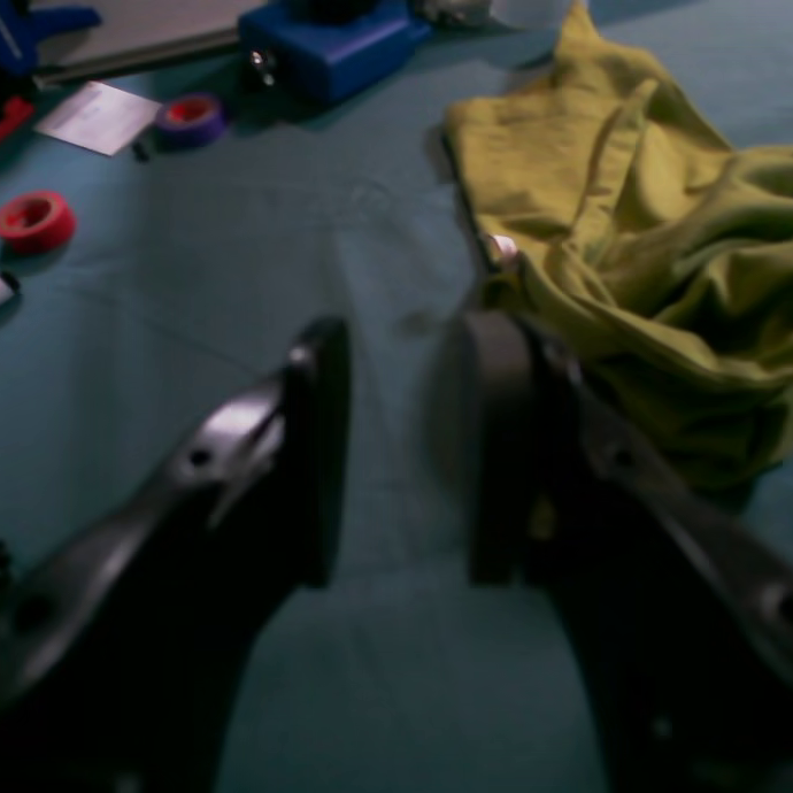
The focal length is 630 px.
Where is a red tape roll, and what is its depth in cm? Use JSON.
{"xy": [33, 222], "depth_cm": 42.2}
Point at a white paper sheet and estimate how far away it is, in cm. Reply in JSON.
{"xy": [100, 116], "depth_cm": 50.0}
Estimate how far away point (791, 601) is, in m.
0.062
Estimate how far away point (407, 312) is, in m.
0.347
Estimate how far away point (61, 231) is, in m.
0.411
